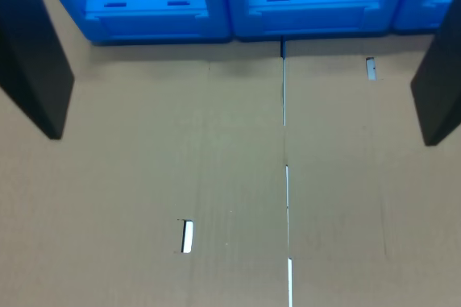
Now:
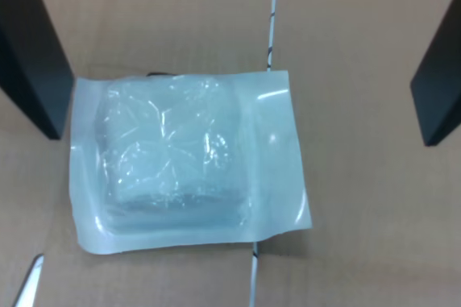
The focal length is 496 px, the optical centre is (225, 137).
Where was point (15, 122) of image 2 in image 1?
out of view
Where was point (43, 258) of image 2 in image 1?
out of view
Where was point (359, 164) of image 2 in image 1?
out of view
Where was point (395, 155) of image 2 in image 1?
out of view
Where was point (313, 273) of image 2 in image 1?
out of view
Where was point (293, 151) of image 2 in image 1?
out of view
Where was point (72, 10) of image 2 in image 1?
out of view
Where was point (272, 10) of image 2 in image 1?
out of view
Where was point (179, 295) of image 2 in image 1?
out of view
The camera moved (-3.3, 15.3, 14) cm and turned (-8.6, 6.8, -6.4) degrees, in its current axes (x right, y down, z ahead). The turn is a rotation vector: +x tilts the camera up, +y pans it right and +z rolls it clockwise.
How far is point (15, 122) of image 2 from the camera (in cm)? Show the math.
Match in image 1: out of view, so can't triangulate
Depth ≈ 19.7 cm
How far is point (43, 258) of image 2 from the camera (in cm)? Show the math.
Match in image 1: out of view, so can't triangulate
Depth ≈ 17.6 cm
